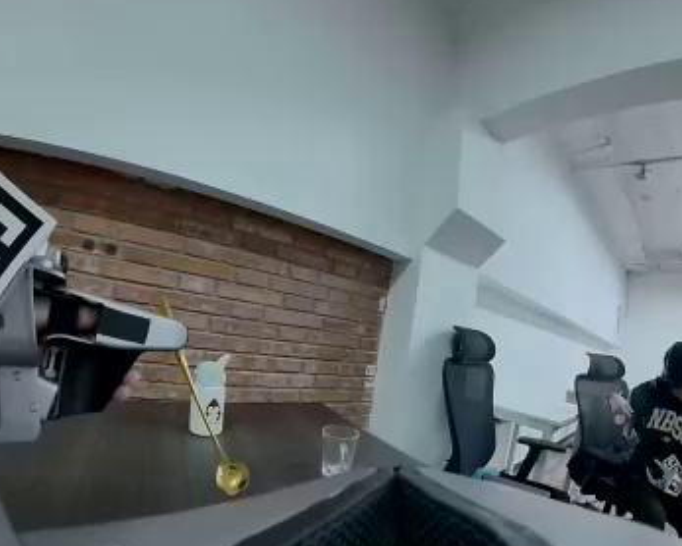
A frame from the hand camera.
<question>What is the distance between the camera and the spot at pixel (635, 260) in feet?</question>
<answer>11.1 ft</answer>
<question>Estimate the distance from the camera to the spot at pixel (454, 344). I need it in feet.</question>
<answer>4.1 ft</answer>
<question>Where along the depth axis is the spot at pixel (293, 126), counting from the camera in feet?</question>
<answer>3.3 ft</answer>
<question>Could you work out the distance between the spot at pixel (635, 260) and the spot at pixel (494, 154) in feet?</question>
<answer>14.7 ft</answer>
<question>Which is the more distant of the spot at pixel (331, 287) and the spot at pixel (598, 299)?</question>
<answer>the spot at pixel (598, 299)</answer>
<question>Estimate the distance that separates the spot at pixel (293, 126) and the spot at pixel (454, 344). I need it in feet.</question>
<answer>3.6 ft</answer>
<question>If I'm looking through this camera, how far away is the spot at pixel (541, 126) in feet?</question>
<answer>3.7 ft</answer>
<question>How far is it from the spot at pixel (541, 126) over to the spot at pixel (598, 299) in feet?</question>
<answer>9.4 ft</answer>
